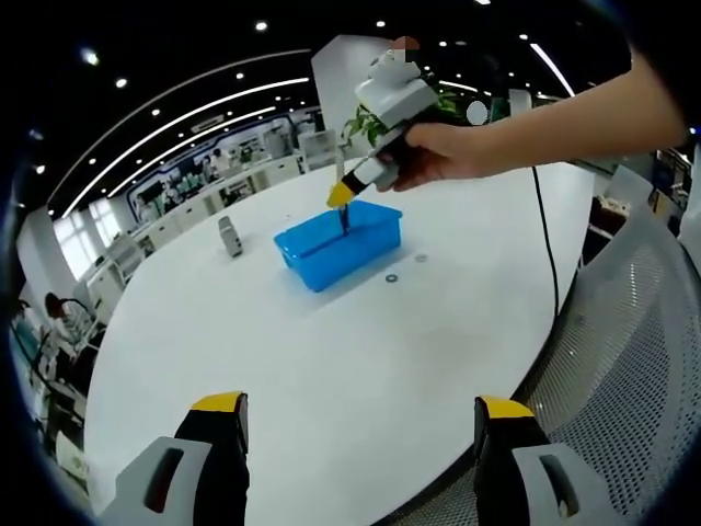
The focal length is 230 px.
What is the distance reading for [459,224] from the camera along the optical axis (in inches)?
14.85

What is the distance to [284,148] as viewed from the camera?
9.090 ft

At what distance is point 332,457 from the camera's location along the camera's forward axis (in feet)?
0.461

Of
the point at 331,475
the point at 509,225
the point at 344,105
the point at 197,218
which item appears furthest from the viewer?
the point at 344,105

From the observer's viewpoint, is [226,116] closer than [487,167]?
No

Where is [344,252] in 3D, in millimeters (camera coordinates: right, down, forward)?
(-23, -42, 292)

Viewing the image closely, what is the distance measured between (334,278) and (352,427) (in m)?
0.190

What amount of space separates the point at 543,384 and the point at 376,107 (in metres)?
0.304

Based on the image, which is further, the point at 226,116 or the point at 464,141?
the point at 226,116

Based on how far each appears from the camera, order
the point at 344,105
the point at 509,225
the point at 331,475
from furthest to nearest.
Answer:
the point at 344,105, the point at 509,225, the point at 331,475

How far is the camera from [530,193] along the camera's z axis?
0.472m

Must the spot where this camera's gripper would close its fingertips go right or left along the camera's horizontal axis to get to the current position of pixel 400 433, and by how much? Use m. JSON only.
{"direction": "right", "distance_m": 0.025}

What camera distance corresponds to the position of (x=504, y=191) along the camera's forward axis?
493 mm

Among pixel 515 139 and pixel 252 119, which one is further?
pixel 252 119

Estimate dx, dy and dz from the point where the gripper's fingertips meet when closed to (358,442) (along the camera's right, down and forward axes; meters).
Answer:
(-0.007, 0.062, 0.033)

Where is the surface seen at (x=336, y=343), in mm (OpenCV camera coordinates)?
(-26, 59, 229)

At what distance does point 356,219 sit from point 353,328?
9.24 inches

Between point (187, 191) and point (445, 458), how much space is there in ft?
19.223

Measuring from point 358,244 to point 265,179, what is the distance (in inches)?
104.38

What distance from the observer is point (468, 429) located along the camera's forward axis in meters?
0.139

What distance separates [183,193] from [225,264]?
17.677 feet

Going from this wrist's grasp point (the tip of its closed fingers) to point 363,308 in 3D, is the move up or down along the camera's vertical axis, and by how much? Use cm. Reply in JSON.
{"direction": "up", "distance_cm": 3.3}

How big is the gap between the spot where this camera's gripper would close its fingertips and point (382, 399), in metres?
0.071

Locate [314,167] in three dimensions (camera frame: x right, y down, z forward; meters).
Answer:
(-0.593, -1.470, 2.542)

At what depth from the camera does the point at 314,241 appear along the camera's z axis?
1.235ft

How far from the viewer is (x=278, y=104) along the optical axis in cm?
394.6

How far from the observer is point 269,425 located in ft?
0.545
